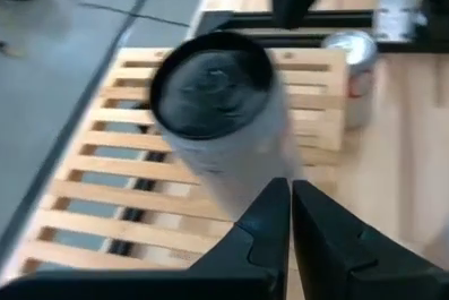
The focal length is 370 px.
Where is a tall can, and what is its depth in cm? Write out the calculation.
Position in the image: (219, 105)
Opposite edges: (175, 153), (281, 85)
Size in pixels = √((281 − 175)² + (153 − 85)²) = 126 px
Actual size ≈ 5.0 cm
Depth = focal length × actual size / size in pixels = 370 × 5.0 / 126 = 14.7 cm
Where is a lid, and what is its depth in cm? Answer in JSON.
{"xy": [347, 36], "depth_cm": 41.5}
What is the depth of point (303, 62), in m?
0.347
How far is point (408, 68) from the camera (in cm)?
52.2
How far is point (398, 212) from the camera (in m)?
0.419
